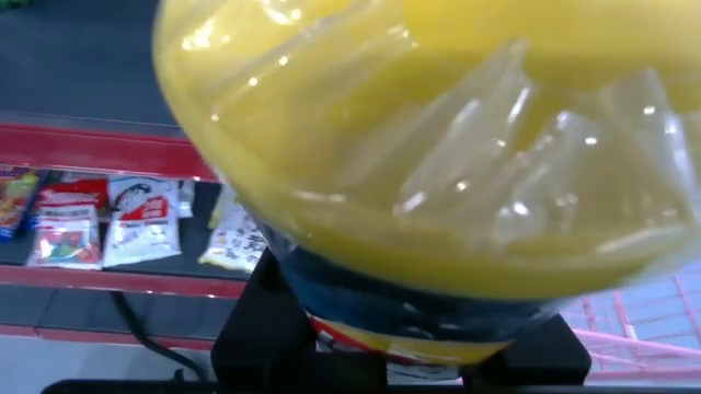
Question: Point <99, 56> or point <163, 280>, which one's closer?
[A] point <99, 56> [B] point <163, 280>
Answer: A

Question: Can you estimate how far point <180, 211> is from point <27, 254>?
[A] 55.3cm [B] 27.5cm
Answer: B

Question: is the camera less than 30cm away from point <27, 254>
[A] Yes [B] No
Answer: B

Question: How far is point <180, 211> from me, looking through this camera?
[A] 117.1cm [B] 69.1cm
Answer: B

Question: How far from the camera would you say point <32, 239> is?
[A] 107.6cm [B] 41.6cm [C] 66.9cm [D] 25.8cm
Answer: C

